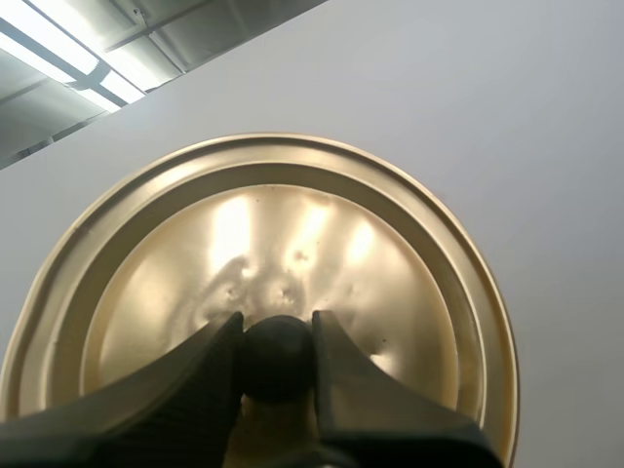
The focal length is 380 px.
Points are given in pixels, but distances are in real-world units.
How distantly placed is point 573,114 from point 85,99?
118.57 inches

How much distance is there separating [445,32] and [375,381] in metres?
0.300

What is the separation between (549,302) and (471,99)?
153mm

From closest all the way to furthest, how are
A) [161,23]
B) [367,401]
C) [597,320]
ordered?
[367,401], [597,320], [161,23]

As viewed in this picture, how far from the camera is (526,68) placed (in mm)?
283

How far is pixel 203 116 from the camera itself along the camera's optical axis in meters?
0.284

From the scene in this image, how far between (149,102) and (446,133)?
22.5 cm

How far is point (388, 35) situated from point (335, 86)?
6.1 centimetres

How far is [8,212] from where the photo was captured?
273mm

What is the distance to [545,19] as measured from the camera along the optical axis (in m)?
0.294

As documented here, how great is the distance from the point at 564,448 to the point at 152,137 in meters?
0.333

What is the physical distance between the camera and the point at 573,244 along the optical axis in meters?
0.249

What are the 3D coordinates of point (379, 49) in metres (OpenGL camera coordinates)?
(0.047, 0.143, -0.293)

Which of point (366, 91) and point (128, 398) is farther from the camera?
point (366, 91)

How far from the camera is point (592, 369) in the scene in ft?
0.736

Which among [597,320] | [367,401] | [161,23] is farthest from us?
[161,23]

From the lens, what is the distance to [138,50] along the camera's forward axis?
2.618 m

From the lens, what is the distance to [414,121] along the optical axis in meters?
0.277

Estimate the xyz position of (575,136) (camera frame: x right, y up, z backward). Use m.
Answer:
(0.183, 0.069, -0.268)

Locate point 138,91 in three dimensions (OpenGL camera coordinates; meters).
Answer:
(-1.298, 1.025, -2.715)

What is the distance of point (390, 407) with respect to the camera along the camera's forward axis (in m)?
0.064

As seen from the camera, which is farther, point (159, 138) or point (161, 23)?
point (161, 23)

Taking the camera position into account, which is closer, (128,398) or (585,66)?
(128,398)
